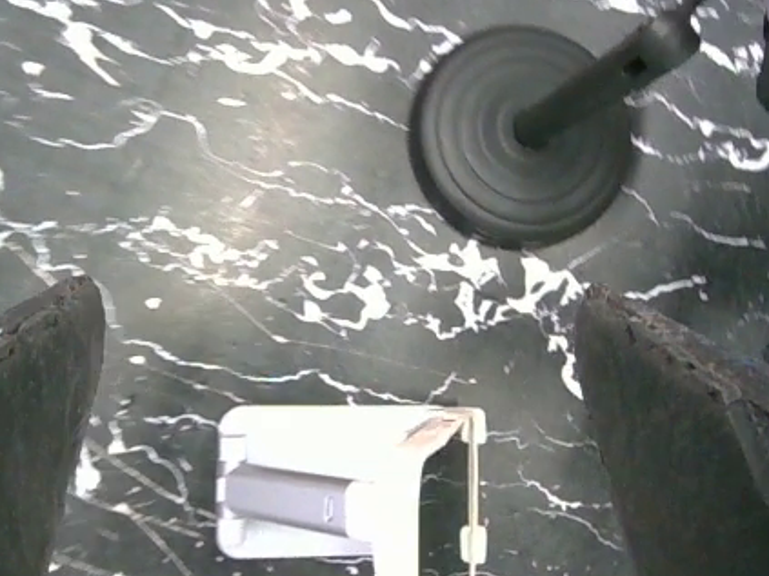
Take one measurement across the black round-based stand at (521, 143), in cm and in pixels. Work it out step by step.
True size ≈ 10.7 cm
Edge pixels: (458, 48), (579, 232)
Size in the image = √((579 − 458)² + (232 − 48)²) = 220 px
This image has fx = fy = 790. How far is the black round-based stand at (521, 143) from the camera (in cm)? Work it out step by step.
Distance from the camera = focal length × true size / size in the image = 790 × 10.7 / 220 = 38.4 cm
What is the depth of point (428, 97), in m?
0.38
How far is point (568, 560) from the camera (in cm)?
37.2
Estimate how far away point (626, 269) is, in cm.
39.6
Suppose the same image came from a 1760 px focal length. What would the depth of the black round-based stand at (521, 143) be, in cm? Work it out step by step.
Distance from the camera = focal length × true size / size in the image = 1760 × 10.7 / 220 = 85.6 cm
